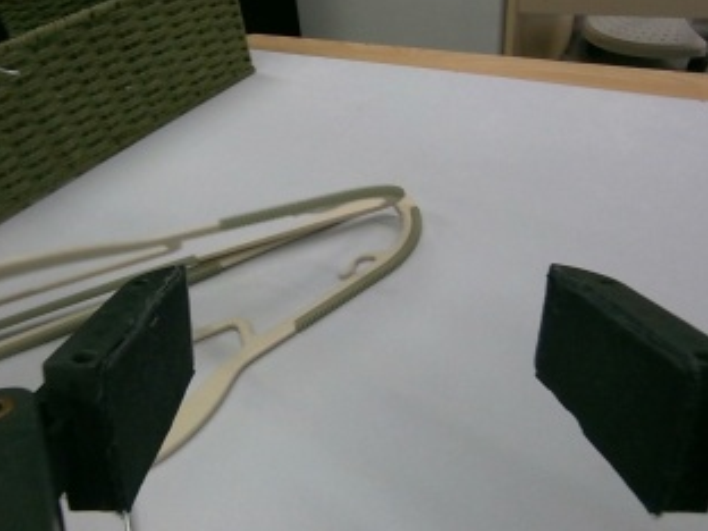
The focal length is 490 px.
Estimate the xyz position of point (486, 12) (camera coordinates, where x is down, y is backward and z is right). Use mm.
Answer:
(-715, -1411, 373)

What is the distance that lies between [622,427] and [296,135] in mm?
385

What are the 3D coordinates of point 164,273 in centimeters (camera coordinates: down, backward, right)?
(0.2, -9.2, -3.6)

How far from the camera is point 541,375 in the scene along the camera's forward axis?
4.20 inches

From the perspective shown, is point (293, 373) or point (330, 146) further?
point (330, 146)

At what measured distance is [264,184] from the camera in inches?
14.83

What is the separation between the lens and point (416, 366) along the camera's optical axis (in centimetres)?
23.9

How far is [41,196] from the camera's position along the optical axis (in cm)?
40.6

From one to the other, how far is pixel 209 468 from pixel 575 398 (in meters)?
0.17

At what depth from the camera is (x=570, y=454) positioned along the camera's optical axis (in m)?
0.20

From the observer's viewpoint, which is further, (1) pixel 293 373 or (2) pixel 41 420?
(1) pixel 293 373

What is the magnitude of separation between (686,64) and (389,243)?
69.60 inches

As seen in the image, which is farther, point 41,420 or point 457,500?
point 457,500

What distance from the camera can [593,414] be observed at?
0.09m

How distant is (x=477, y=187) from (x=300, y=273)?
13.5 cm

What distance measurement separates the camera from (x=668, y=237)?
281 mm

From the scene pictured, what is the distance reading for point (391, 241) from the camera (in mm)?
308

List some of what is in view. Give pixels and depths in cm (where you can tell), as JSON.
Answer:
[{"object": "woven basket", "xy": [12, 116], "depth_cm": 37.0}, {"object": "hanger", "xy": [332, 300]}]
